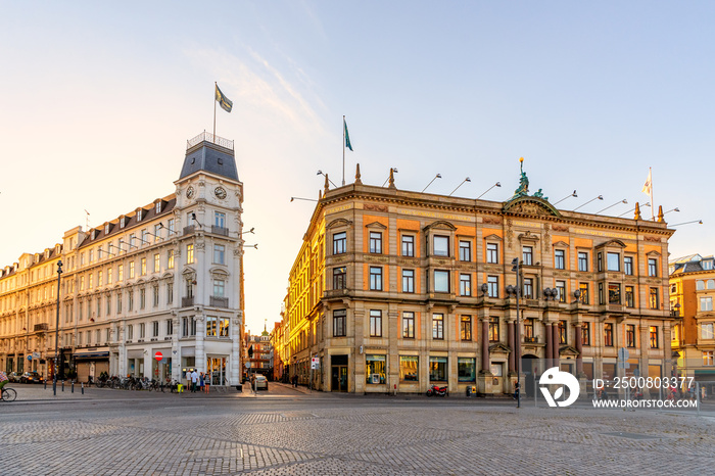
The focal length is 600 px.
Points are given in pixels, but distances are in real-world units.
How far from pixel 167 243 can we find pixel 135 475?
49.4 m

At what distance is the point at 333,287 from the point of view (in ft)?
171

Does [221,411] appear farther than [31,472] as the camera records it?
Yes

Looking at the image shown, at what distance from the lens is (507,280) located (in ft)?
182

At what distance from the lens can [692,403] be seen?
1330 inches

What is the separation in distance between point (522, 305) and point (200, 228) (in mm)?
30000

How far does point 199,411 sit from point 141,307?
3844 cm

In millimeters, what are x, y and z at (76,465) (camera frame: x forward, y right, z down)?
(11742, -5466, 4415)

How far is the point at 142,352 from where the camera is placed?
60.4m

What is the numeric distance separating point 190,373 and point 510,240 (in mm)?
30851

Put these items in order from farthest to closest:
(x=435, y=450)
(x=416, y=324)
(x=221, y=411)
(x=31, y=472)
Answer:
1. (x=416, y=324)
2. (x=221, y=411)
3. (x=435, y=450)
4. (x=31, y=472)

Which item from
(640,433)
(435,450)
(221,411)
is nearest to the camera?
(435,450)

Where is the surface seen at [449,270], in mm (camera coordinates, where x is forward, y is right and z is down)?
(53312, 8153, 2838)

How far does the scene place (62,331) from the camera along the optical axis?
76.3m

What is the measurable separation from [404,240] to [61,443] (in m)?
40.4

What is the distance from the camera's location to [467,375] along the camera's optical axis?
2092 inches

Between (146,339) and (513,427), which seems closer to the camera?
(513,427)

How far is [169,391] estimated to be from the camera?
5094cm

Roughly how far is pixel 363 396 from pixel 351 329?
21.4 feet

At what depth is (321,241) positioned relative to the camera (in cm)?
5659

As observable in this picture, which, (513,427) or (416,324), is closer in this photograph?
(513,427)

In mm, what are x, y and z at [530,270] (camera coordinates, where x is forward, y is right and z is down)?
(55969, 16031, 2979)

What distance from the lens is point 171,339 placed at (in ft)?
184
